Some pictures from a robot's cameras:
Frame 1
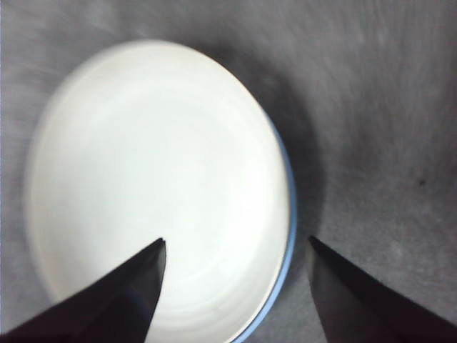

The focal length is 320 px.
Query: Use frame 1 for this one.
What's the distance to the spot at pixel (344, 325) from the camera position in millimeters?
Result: As far as I can tell, the spot at pixel (344, 325) is 88 mm from the camera.
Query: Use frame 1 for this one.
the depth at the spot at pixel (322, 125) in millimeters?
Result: From where the picture was taken, the spot at pixel (322, 125) is about 196 mm away.
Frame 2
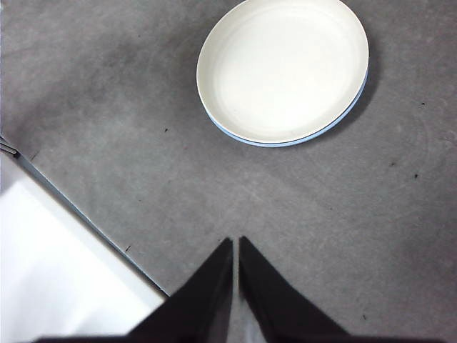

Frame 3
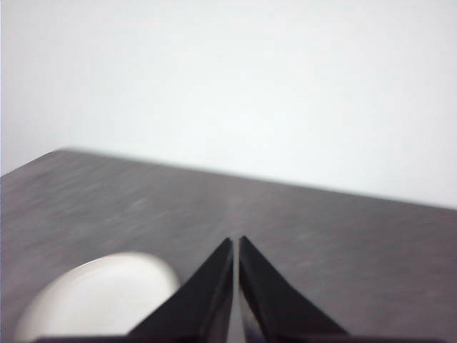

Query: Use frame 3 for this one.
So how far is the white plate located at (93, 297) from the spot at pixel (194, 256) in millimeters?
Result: The distance of the white plate located at (93, 297) from the spot at pixel (194, 256) is about 177 mm.
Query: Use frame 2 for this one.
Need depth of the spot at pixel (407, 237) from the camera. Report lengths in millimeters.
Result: The depth of the spot at pixel (407, 237) is 311 mm.
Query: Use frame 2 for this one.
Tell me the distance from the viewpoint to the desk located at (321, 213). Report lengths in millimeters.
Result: The desk located at (321, 213) lies at roughly 340 mm from the camera.
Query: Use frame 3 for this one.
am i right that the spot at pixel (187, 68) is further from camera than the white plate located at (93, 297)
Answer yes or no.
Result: yes
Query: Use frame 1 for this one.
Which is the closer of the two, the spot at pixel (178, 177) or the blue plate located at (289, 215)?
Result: Of the spot at pixel (178, 177) and the blue plate located at (289, 215), the lower depth value goes to the blue plate located at (289, 215).
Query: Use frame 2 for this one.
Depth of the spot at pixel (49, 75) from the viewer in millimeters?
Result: As far as I can tell, the spot at pixel (49, 75) is 528 mm from the camera.
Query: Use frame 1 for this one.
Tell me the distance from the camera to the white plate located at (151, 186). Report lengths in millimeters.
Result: Seen from the camera, the white plate located at (151, 186) lies at a depth of 235 mm.
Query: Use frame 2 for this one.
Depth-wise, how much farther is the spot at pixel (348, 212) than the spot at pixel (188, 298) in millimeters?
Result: How much farther the spot at pixel (348, 212) is than the spot at pixel (188, 298) from the camera: 253 mm.
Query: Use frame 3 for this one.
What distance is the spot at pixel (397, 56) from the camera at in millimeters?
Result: The depth of the spot at pixel (397, 56) is 613 mm.
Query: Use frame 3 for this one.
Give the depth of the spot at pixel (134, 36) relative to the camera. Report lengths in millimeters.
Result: The range from the camera to the spot at pixel (134, 36) is 758 mm.
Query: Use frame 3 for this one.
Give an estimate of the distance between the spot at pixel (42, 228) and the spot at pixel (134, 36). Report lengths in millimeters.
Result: Between the spot at pixel (42, 228) and the spot at pixel (134, 36), the distance is 471 mm.
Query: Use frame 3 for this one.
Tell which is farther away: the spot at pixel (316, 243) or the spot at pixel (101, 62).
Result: Between the spot at pixel (316, 243) and the spot at pixel (101, 62), the more distant from the lens is the spot at pixel (101, 62).
